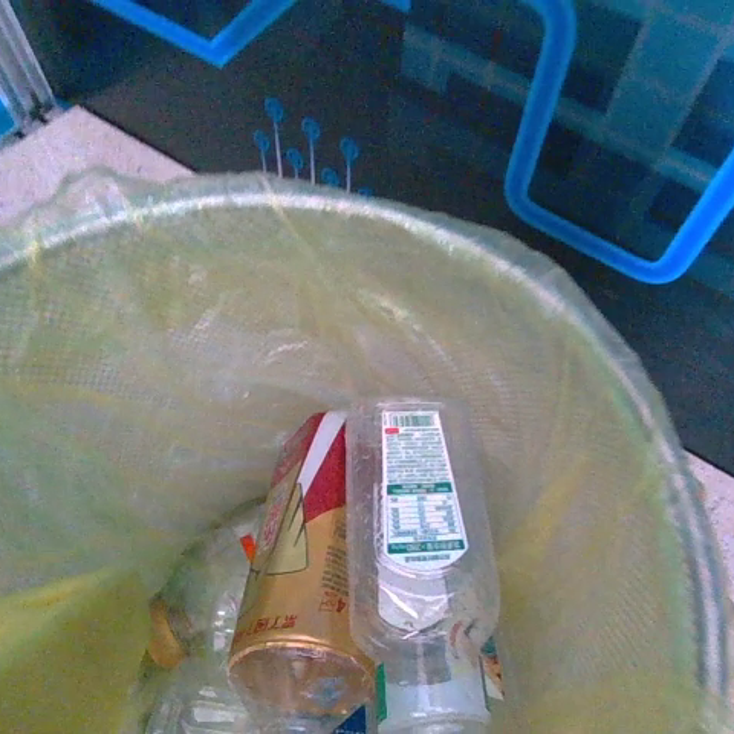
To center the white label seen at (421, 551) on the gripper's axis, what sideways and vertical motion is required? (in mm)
6 left, 89 down

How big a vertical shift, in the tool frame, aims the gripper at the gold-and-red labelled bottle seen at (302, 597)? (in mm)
122 down

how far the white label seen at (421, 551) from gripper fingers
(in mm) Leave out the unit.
139

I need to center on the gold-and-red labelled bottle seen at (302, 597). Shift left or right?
left

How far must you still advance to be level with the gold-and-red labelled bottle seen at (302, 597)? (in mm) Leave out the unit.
114

